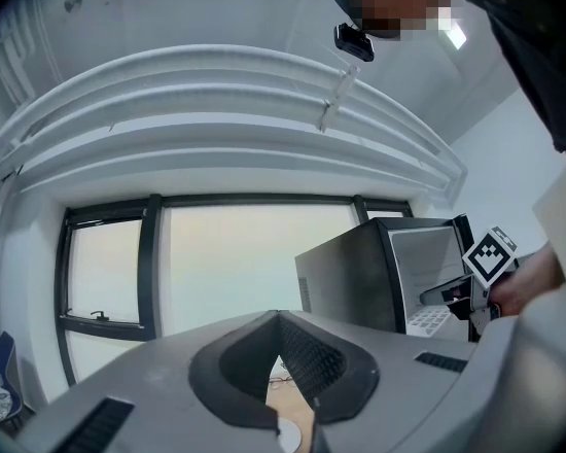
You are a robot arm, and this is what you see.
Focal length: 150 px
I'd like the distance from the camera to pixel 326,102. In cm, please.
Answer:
74.0
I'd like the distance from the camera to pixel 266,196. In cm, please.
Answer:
114.5
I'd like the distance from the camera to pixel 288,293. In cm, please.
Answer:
96.0
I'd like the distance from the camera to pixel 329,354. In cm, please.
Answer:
6.0
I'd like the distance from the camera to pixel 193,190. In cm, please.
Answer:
94.6
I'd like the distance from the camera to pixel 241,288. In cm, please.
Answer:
89.2
